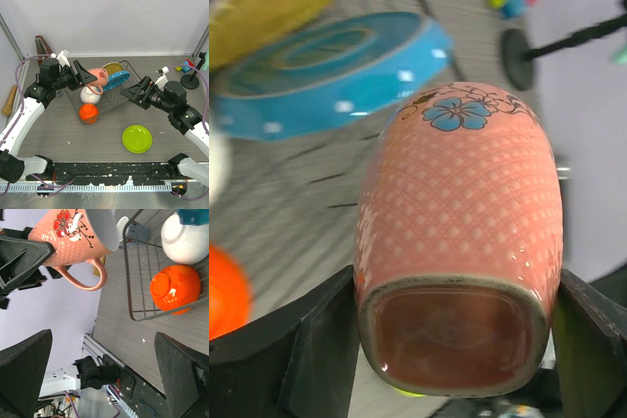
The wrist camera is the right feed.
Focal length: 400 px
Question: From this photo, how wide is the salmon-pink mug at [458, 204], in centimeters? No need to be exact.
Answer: 6 centimeters.

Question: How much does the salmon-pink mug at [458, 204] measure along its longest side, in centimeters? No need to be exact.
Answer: 11 centimeters.

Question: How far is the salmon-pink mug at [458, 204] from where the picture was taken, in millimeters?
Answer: 107 millimeters.

